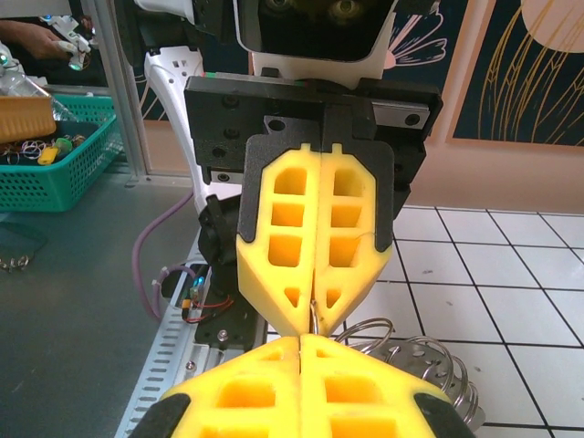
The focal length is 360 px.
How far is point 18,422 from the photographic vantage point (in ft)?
1.152

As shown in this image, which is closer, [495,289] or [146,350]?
[146,350]

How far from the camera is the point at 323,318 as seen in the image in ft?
0.360

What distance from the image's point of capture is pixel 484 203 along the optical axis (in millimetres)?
731

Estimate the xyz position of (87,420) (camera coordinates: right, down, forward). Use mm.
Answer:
(-204, 197, 355)

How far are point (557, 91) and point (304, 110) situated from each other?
2.336 feet

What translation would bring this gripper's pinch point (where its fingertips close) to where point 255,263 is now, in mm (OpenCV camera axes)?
(-13, -22, 19)

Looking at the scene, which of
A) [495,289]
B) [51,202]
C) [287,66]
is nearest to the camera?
[287,66]

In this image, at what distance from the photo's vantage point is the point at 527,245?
2.005ft

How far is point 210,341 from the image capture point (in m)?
0.425

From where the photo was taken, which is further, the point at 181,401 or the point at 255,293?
the point at 255,293

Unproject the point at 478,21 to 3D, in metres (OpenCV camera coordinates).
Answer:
(0.303, -0.327, 0.579)

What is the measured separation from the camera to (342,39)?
114 millimetres

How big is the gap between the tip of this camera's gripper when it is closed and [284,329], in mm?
23

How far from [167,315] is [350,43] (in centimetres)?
42.9

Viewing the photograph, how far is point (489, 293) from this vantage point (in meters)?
0.517

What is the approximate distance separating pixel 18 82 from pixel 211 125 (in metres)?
0.882

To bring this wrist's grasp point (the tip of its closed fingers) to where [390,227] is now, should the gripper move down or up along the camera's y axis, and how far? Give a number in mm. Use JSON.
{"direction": "up", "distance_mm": 33}

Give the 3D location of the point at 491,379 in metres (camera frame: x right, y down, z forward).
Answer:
(0.229, 0.179, 0.409)

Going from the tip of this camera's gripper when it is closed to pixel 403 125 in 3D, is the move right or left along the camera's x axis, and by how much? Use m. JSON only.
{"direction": "right", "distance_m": 0.046}

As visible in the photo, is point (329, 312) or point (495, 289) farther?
point (495, 289)

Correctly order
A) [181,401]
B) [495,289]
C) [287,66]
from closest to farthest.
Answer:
[181,401]
[287,66]
[495,289]

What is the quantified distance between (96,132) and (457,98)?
66.1 centimetres

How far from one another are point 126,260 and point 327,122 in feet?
1.630

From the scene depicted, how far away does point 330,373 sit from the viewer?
0.231 feet

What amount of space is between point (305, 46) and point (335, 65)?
0.028 metres

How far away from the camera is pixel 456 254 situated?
0.586 metres
